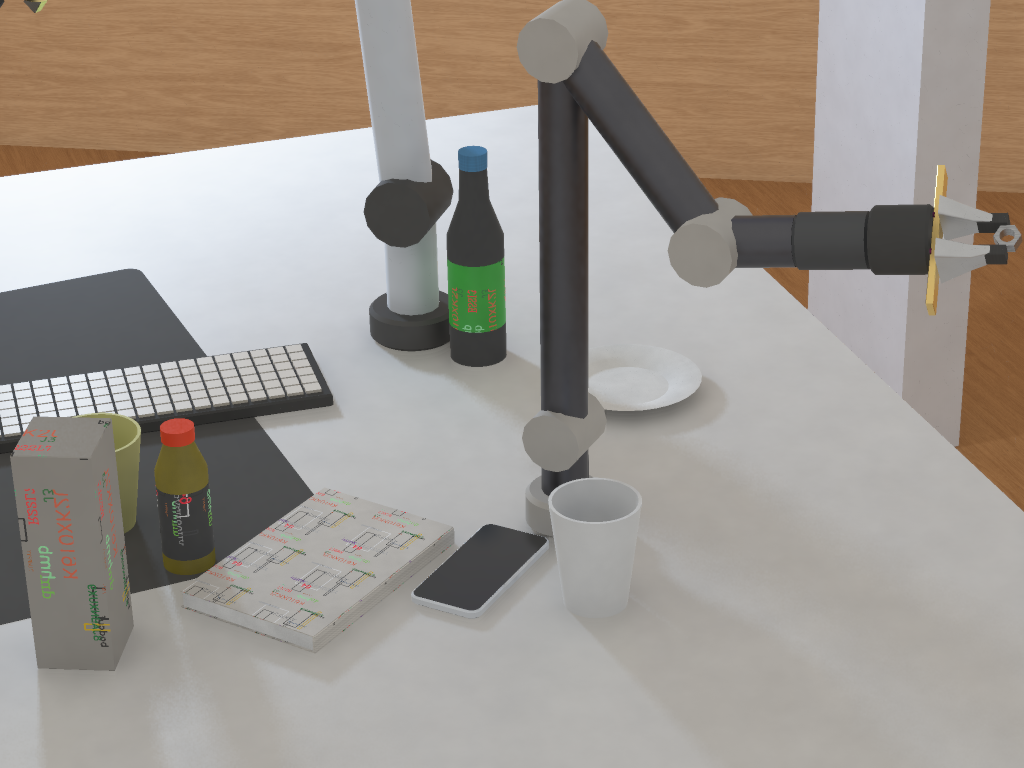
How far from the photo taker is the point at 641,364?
2504 mm

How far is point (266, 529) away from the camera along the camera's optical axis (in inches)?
86.23

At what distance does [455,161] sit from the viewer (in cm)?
305.1

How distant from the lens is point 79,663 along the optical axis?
2016mm

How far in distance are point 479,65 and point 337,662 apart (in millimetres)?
3421

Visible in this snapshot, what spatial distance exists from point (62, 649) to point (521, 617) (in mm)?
392

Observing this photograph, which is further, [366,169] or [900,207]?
[366,169]

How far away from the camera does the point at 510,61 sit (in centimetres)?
529.3

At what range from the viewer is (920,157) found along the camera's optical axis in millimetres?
3904

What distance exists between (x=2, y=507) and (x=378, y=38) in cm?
60.2

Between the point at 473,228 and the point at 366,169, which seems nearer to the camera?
the point at 473,228

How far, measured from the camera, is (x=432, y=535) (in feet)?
7.13

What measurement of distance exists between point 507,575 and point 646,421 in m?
0.34

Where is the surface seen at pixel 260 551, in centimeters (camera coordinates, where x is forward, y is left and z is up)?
(215.5, 22.6, -15.1)

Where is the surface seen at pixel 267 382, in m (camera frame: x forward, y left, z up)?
(2.459, 0.251, 0.002)

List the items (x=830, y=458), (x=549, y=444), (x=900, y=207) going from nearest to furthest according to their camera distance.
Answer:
1. (x=900, y=207)
2. (x=549, y=444)
3. (x=830, y=458)

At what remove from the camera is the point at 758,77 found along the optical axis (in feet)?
17.09

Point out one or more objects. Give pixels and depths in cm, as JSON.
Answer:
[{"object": "plate", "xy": [640, 376], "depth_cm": 248.4}, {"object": "phone", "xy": [480, 571], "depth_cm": 213.4}]
